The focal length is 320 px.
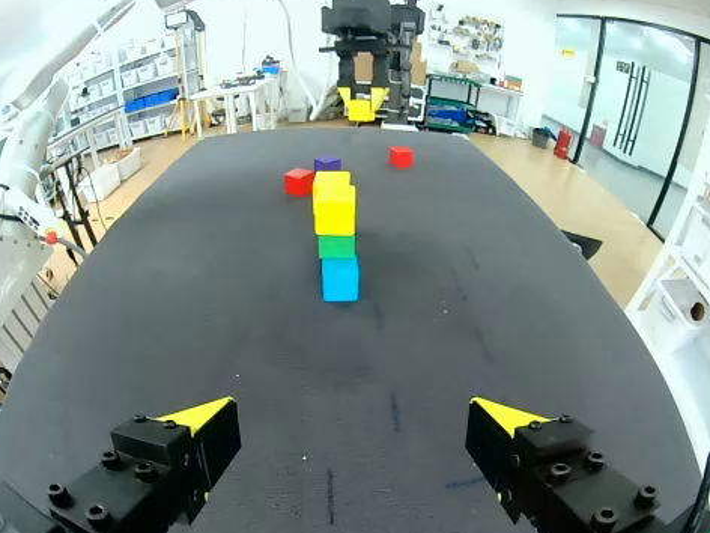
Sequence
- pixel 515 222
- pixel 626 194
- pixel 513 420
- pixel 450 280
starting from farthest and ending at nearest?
pixel 626 194
pixel 515 222
pixel 450 280
pixel 513 420

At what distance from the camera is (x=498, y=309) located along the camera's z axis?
27.1cm

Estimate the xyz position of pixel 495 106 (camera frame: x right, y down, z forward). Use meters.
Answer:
(2.058, -2.442, 3.990)

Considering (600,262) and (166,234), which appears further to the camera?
(600,262)

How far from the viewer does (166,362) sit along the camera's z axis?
0.21 m

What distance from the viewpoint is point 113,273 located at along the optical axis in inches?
11.67

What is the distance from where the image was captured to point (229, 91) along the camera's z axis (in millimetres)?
1964

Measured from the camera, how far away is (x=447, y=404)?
0.20 meters

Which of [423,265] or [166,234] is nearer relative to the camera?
[423,265]

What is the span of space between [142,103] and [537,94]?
5.82 meters

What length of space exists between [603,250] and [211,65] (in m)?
4.83

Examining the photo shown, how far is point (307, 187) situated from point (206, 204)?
0.15 meters

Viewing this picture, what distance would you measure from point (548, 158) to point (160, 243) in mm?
4314

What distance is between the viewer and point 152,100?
10.993ft

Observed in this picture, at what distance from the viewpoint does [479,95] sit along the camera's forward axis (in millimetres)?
3893

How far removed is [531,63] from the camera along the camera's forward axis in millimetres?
3510

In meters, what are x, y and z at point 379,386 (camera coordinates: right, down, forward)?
(0.017, 0.083, 0.209)

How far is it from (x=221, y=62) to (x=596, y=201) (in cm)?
478.1

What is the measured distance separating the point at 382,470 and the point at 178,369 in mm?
167

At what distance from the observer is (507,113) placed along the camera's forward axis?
13.248ft

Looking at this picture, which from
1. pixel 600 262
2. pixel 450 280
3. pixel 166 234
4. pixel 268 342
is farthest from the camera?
pixel 600 262

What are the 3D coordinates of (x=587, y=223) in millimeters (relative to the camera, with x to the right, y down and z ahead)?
(1909, -398, 2106)

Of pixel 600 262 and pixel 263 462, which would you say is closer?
pixel 263 462
